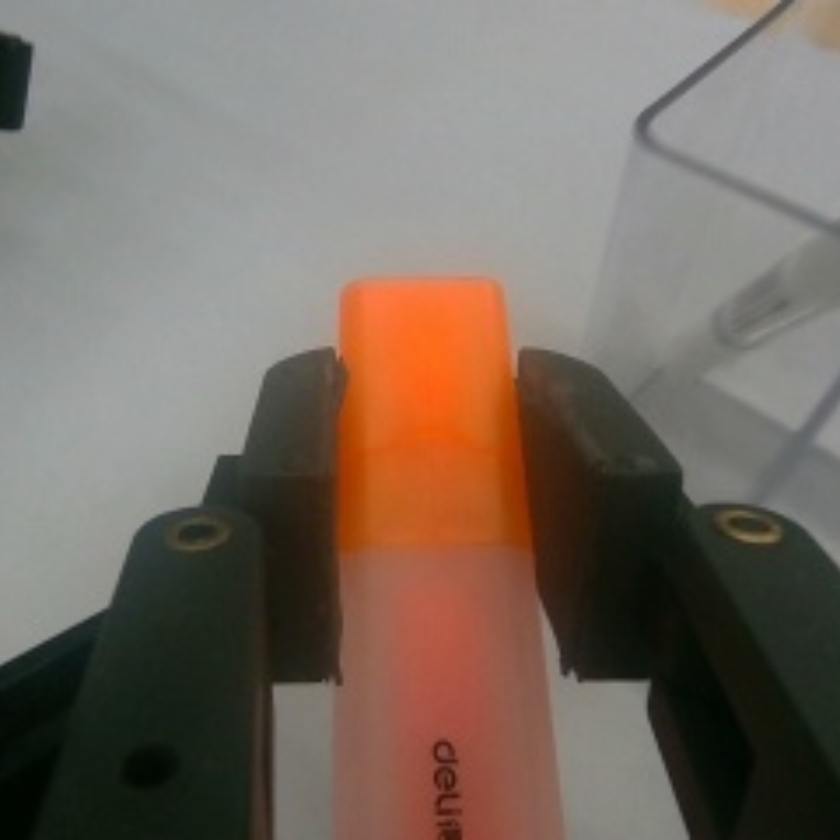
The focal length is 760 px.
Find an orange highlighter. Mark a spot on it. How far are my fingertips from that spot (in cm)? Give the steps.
Where the fingertips would meet: at (433, 464), depth: about 11.2 cm
Orange highlighter: at (442, 740), depth: about 7.1 cm
Forward = object depth - fingertip depth = 7.1 - 11.2 = -4.1 cm
Right of the fingertips: about -0.2 cm
Down from the fingertips: about 2.3 cm
Distance = sqrt(forward^2 + right^2 + down^2) = sqrt((-4.1)^2 + (-0.2)^2 + 2.3^2) = 4.7 cm
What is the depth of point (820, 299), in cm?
10.4
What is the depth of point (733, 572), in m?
0.065
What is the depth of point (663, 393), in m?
0.206
